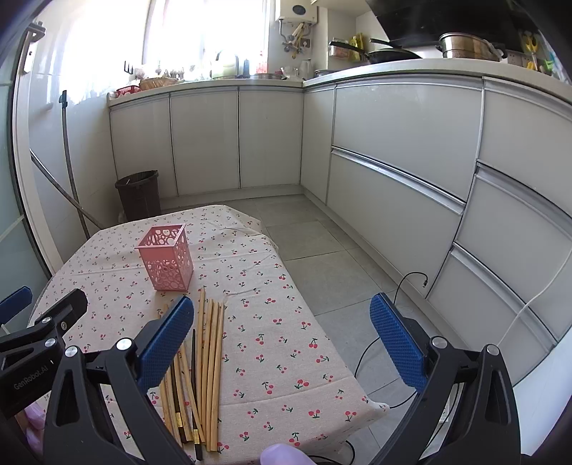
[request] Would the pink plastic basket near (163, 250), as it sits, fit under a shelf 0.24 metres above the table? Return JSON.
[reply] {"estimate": true}
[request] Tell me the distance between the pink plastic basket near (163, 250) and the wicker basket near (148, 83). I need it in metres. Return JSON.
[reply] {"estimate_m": 1.292}
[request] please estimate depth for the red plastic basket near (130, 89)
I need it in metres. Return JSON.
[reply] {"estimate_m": 0.880}
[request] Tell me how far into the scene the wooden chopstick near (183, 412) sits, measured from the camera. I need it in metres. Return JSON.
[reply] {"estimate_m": 0.178}
